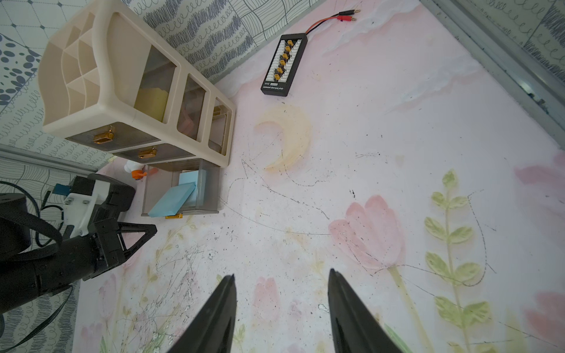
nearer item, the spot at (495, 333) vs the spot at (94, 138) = the spot at (495, 333)
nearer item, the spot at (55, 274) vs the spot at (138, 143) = the spot at (55, 274)
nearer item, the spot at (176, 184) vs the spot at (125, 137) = the spot at (125, 137)
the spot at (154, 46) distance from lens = 32.4 cm
